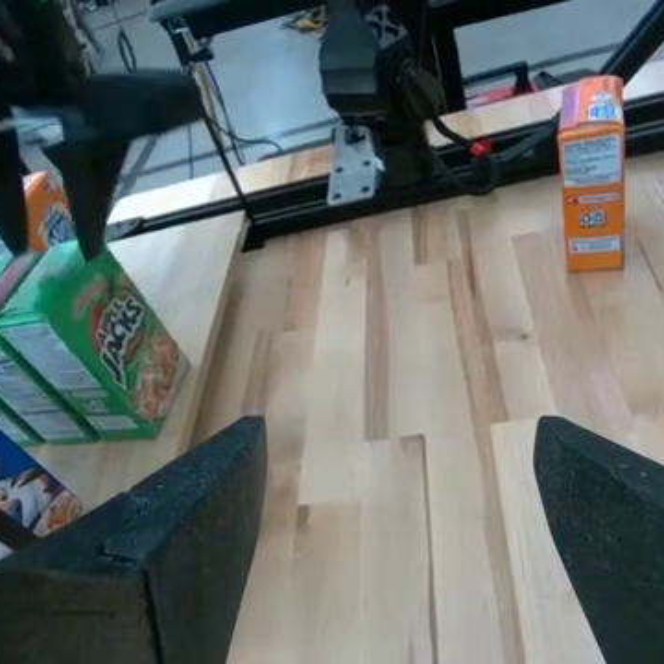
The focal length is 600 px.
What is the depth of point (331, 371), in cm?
47.6
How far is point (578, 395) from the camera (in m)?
0.394
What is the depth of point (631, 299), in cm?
43.8
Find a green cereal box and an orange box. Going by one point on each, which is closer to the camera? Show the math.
Green cereal box: pixel (82, 329), depth ≈ 35.9 cm
Orange box: pixel (591, 139), depth ≈ 39.6 cm
Depths: 35.9 < 39.6
Answer: green cereal box
